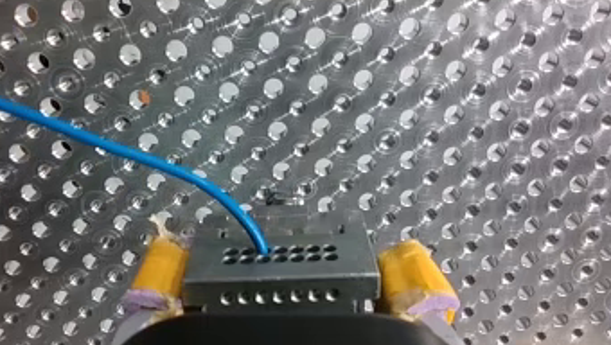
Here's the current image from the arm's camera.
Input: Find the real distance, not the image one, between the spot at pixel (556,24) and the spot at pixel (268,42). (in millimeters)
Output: Approx. 122 mm.
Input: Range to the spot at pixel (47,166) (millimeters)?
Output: Approx. 250 mm.
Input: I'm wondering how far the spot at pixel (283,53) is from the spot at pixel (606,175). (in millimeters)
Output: Approx. 163 mm.
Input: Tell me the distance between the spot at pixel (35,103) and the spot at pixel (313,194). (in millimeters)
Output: Approx. 133 mm.
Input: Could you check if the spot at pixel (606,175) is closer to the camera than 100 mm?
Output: No.
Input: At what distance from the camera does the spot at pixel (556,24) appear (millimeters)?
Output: Approx. 235 mm.
